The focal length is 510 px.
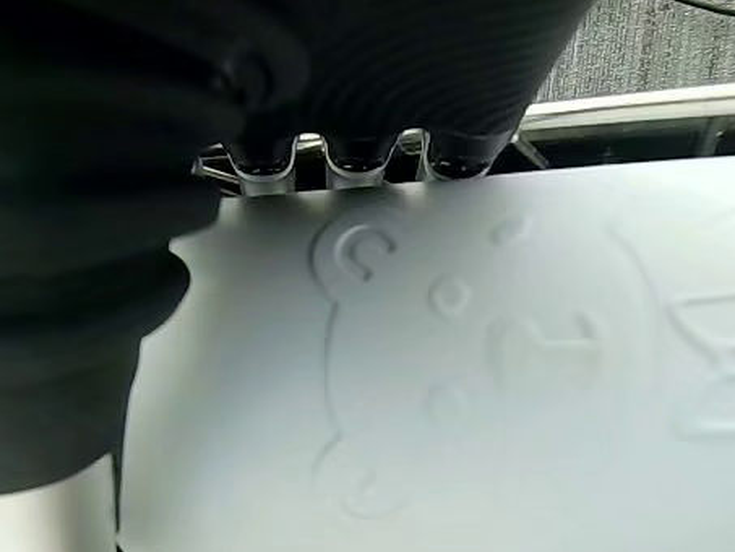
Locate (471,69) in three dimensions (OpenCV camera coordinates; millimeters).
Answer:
(14, -27, 75)

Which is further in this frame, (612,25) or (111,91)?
(612,25)

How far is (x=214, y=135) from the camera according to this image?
6.4 centimetres

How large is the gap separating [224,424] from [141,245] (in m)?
0.036

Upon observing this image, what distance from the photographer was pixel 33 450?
0.193 feet

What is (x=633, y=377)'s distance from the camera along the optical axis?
0.077m

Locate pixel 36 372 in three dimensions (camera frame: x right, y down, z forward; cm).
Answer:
(-3.8, 1.1, 5.4)

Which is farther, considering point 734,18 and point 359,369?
point 734,18

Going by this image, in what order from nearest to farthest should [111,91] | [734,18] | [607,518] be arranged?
[111,91]
[607,518]
[734,18]

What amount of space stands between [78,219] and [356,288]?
0.046m

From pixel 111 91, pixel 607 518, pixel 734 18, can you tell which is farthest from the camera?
pixel 734 18

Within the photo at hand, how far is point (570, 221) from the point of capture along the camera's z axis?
0.085 m

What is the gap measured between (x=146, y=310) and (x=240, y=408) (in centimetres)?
2.6

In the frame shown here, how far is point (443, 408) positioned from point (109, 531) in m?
0.058

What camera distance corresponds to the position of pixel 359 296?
8.5 cm

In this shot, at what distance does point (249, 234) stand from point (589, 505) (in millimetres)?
68

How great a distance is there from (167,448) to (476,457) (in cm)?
5.0

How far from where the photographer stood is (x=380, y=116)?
8.3cm

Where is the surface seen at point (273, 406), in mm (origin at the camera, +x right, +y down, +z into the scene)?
(-15, 21, 80)

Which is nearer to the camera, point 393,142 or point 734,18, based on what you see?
point 393,142

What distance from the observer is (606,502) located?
7.4 centimetres

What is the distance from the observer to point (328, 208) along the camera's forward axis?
92 mm

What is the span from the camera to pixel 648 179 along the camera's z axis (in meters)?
0.085
